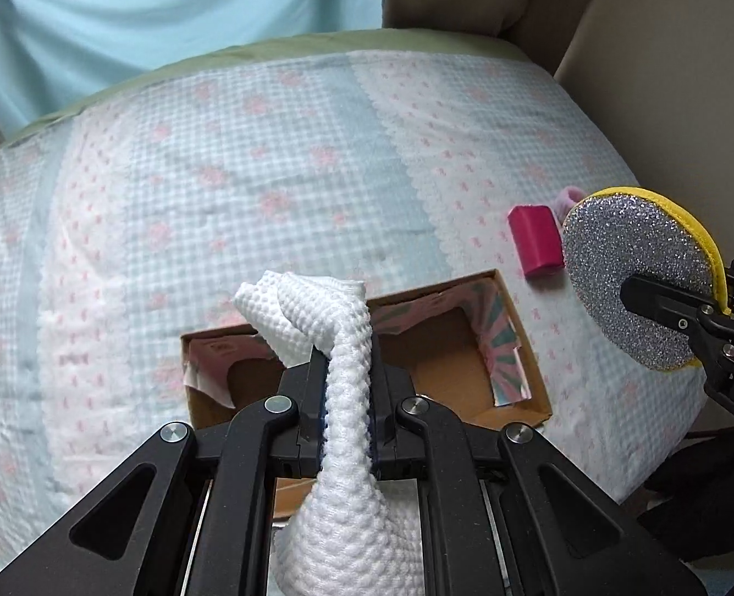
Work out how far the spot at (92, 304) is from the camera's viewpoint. Roughly 0.35 m.
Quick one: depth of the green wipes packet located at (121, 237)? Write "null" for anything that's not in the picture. null
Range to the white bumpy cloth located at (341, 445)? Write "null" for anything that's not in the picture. Roughly 0.07 m.
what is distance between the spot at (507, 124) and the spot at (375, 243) Roughly 0.37 m.
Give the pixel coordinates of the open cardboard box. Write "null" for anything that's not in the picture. (462, 357)
